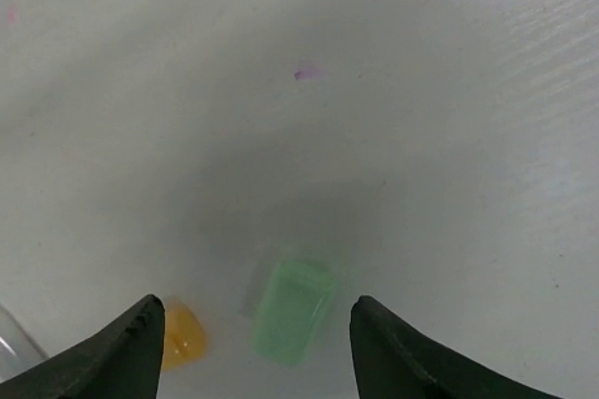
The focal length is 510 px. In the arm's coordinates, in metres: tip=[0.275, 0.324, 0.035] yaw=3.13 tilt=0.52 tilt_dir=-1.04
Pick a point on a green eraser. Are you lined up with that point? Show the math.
Green eraser: pixel (293, 308)
Going straight down, the gripper lands at: (294, 240)
Gap right in the image: about -0.001 m
Gap up in the image: about -0.030 m
Image right, in the arm's axes = (cos(yaw), sin(yaw)) = (cos(3.13), sin(3.13)) = (-1.000, 0.012)
Image up, in the arm's axes = (-sin(yaw), cos(yaw)) = (-0.012, -1.000)
Move = gap right * image right + gap up * image up = -0.001 * (-1.000, 0.012) + (-0.030) * (-0.012, -1.000) = (0.001, 0.030) m
Target = tip + move = (0.275, 0.324) + (0.001, 0.030) = (0.276, 0.354) m
Length of the move = sqrt(0.001^2 + 0.030^2) = 0.030 m
Lined up (within 0.02 m)? 0.030 >= 0.02, so no
